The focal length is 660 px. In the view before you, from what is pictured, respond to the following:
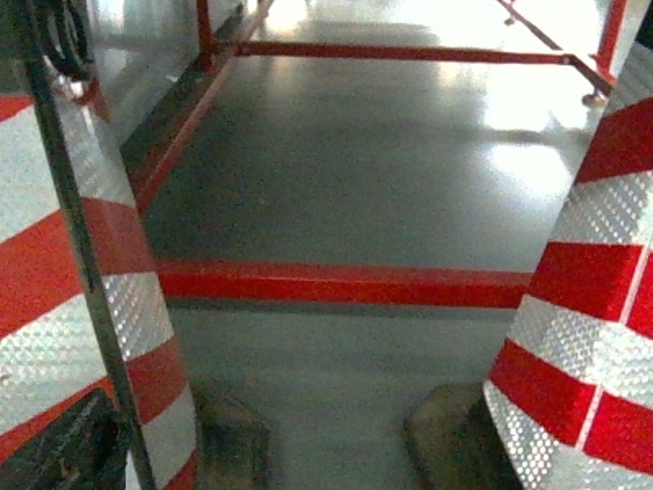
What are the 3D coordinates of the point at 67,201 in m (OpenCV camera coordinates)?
(-0.166, -0.028, 0.426)

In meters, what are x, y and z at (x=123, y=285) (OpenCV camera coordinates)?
(-0.151, 0.030, 0.494)

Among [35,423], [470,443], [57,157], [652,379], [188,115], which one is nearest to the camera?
[57,157]

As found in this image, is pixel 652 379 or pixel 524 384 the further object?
pixel 524 384

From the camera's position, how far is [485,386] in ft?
2.47

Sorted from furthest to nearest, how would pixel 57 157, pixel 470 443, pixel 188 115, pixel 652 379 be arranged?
pixel 188 115 → pixel 470 443 → pixel 652 379 → pixel 57 157

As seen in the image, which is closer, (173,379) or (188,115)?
(173,379)

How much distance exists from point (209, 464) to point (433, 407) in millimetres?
299

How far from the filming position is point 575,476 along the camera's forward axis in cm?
58.3

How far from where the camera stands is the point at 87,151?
45.1 cm

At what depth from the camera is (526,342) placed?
2.180 feet

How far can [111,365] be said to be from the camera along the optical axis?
477 mm

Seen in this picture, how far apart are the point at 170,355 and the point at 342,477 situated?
28.2 centimetres

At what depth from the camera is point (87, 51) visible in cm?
43.8

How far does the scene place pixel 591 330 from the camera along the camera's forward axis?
1.820ft

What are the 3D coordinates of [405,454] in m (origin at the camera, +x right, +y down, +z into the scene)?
(0.097, 0.258, 0.798)

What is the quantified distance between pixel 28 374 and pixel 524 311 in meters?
0.47

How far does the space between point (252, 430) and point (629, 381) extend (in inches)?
16.12

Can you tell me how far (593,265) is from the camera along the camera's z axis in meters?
0.56

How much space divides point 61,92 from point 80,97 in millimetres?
29

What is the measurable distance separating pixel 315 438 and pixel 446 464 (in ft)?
0.54

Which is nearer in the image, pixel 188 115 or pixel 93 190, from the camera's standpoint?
pixel 93 190

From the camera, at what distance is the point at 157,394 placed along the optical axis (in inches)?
21.91
